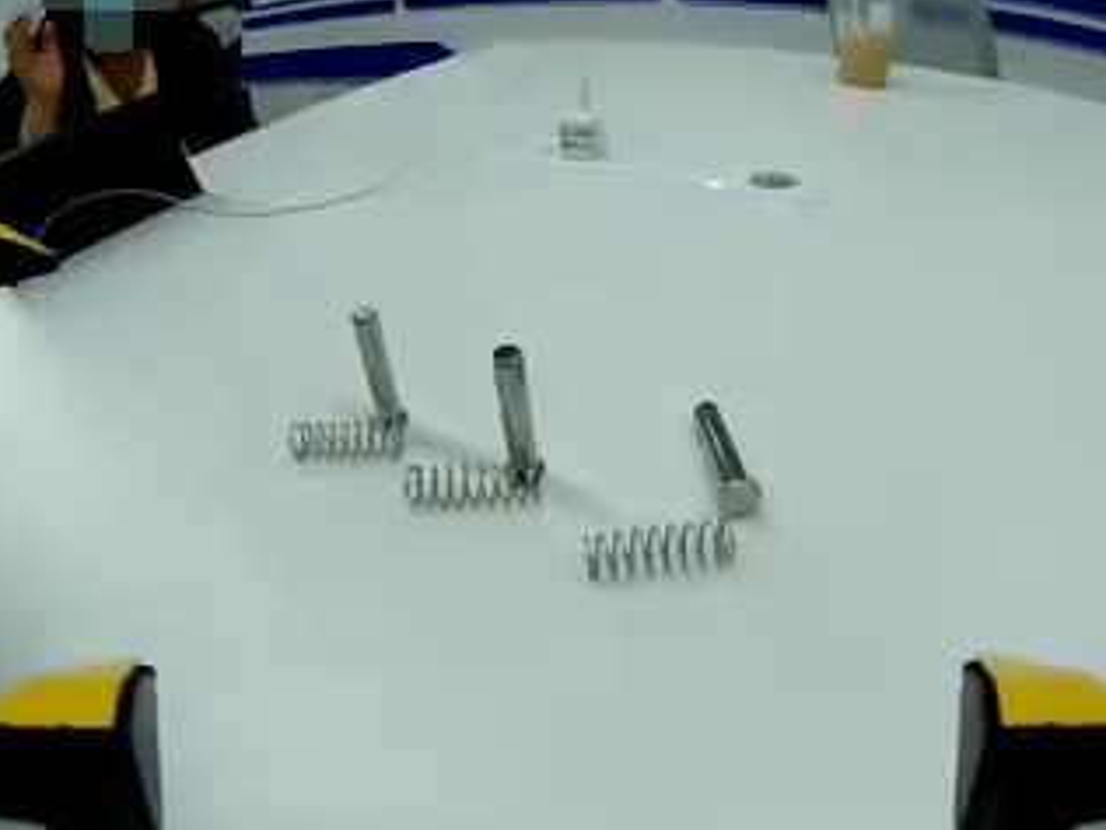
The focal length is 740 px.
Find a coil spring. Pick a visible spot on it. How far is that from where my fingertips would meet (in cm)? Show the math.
Where the fingertips would meet: at (583, 663), depth ≈ 12.5 cm
Coil spring: at (656, 548), depth ≈ 25.2 cm
Forward = object depth - fingertip depth = 25.2 - 12.5 = 12.7 cm
Right of the fingertips ≈ 2.9 cm
Down from the fingertips ≈ 1.7 cm
Straight-line distance = √(forward² + right² + down²) = √(12.7² + 2.9² + 1.7²) = 13.1 cm
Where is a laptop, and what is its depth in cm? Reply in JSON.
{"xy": [103, 176], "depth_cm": 60.2}
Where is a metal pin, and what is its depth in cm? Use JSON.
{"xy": [740, 495], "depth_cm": 25.7}
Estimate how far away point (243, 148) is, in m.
0.824
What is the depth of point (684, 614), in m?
0.227
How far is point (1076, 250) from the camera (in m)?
0.423
